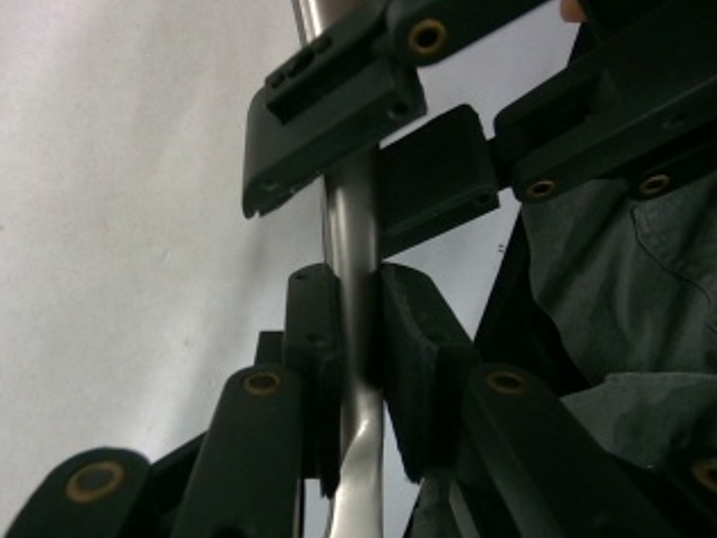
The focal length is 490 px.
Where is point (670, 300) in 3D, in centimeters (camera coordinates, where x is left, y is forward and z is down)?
(-14.4, 24.1, 1.5)

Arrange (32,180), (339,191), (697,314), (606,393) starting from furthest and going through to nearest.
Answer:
(697,314) > (606,393) > (32,180) > (339,191)

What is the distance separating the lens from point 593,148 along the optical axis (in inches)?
3.82

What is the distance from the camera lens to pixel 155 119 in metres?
0.13

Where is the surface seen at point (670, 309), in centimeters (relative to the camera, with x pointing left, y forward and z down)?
(-14.3, 23.9, 1.9)

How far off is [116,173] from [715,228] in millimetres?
267

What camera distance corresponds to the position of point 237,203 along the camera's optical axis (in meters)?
0.14

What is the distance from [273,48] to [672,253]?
0.21m

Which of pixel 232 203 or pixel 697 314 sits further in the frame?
pixel 697 314

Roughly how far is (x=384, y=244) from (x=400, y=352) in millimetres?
27

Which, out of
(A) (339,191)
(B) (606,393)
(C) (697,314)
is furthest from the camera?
(C) (697,314)

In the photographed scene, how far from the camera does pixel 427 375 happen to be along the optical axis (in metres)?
0.07

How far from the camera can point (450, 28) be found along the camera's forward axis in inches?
3.07

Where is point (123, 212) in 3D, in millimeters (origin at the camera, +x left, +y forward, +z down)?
(64, 130, -16)

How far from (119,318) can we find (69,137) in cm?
5.0

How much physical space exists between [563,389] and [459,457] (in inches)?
7.44

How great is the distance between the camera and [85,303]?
0.416 feet

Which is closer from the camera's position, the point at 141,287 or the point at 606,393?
the point at 141,287

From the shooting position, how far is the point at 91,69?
126 millimetres

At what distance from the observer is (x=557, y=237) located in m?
0.24

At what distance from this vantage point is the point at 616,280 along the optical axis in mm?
243

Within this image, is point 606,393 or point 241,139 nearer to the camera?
point 241,139

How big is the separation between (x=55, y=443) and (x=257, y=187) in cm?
9.2
